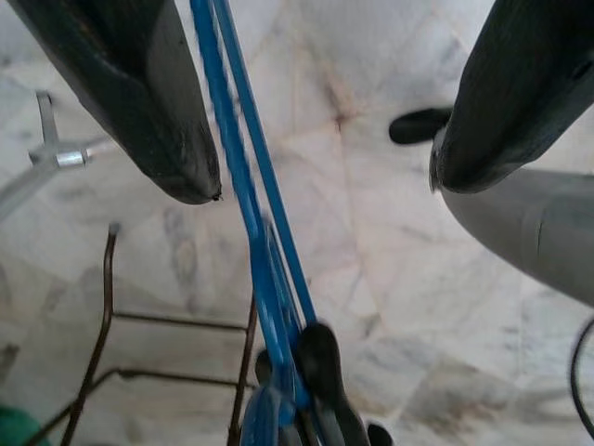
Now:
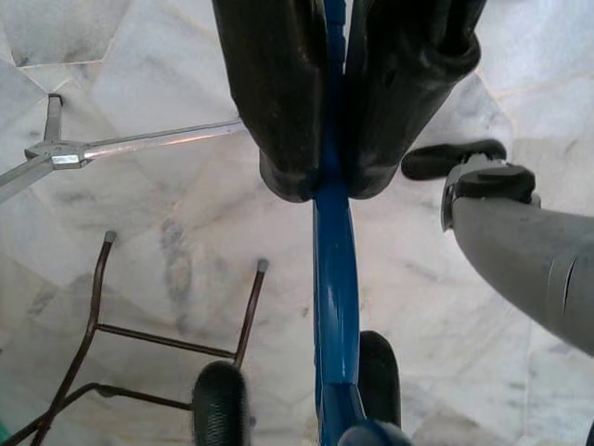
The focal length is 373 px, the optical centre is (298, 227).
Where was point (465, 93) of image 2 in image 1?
[446, 58]
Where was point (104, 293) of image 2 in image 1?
[115, 283]
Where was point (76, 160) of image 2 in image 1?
[80, 160]
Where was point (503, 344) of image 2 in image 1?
[496, 293]
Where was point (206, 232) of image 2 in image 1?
[207, 215]
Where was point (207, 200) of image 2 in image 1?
hidden
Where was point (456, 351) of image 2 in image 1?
[453, 305]
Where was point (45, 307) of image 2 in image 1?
[58, 302]
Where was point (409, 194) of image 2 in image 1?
[400, 160]
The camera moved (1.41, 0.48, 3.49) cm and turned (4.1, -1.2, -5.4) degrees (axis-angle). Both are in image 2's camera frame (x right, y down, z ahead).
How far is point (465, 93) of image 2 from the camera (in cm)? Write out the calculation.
In image 1: (446, 58)
Lens distortion: small
With the camera's turn undone = (446, 58) rotated by (-4.1, 1.2, 5.4) degrees = (465, 102)
Disparity in y = 102 - 93 = 9 px, too small to triangulate
Estimated depth: about 67.2 cm
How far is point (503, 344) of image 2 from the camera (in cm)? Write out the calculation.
In image 1: (496, 293)
Lens distortion: small
With the camera's turn undone = (496, 293) rotated by (-4.1, 1.2, 5.4) degrees = (501, 341)
Disparity in y = 341 - 344 = -3 px, too small to triangulate
Estimated depth: about 90.9 cm
